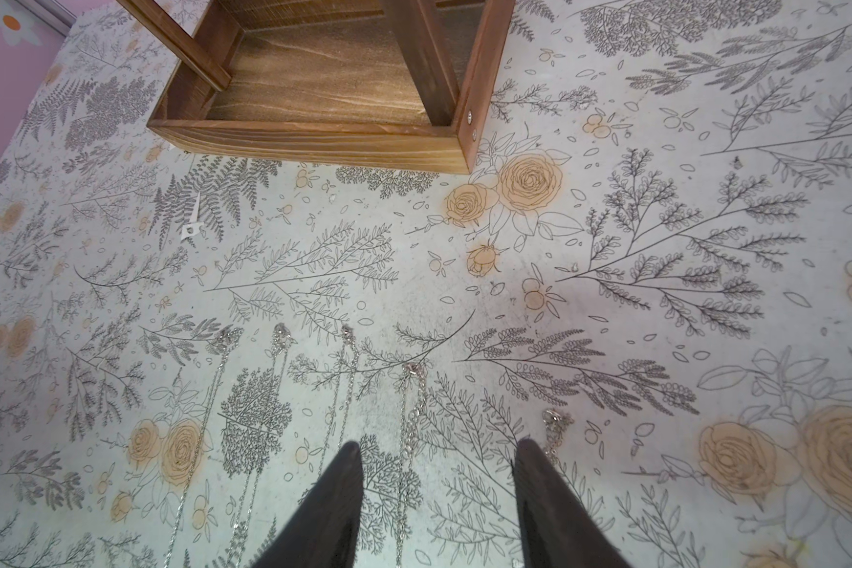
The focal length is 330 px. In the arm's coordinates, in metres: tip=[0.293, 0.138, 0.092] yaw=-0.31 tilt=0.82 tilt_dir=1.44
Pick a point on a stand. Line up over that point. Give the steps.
Stand: pixel (327, 134)
Going straight down, the gripper lands at: (467, 437)
Gap right in the picture ~ -0.085 m
Gap up in the picture ~ 0.169 m
Picture right, in the arm's axes = (cos(yaw), sin(yaw)) = (cos(-0.31), sin(-0.31)) = (0.952, -0.305)
Picture up, in the arm's axes = (-sin(yaw), cos(yaw)) = (0.305, 0.952)
Move = gap right * picture right + gap up * picture up = -0.085 * (0.952, -0.305) + 0.169 * (0.305, 0.952) = (-0.029, 0.187) m
New position = tip + move = (0.293, 0.138) + (-0.029, 0.187) = (0.264, 0.325) m
Length of the move = sqrt((-0.029)**2 + 0.187**2) = 0.189 m
Already lined up (within 0.02 m)? 0.189 >= 0.02, so no
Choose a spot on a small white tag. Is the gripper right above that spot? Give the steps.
Small white tag: pixel (192, 227)
Going straight down, the gripper lands at: (467, 437)
Gap right in the picture ~ -0.231 m
Gap up in the picture ~ 0.143 m
Picture right, in the arm's axes = (cos(yaw), sin(yaw)) = (cos(-0.31), sin(-0.31)) = (0.952, -0.305)
Picture up, in the arm's axes = (-sin(yaw), cos(yaw)) = (0.305, 0.952)
Move = gap right * picture right + gap up * picture up = -0.231 * (0.952, -0.305) + 0.143 * (0.305, 0.952) = (-0.176, 0.207) m
New position = tip + move = (0.293, 0.138) + (-0.176, 0.207) = (0.117, 0.345) m
Length of the move = sqrt((-0.176)**2 + 0.207**2) = 0.272 m
Lined up (within 0.02 m)? 0.272 >= 0.02, so no
